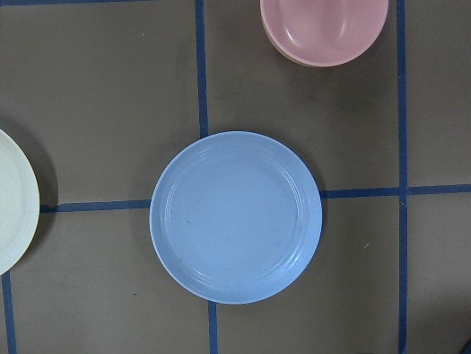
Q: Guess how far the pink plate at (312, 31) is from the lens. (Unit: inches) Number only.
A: 19.0
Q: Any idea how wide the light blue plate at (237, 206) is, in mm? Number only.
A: 200
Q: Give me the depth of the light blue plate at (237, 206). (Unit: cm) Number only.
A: 49.9
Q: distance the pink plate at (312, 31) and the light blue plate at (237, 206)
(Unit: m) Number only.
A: 0.219
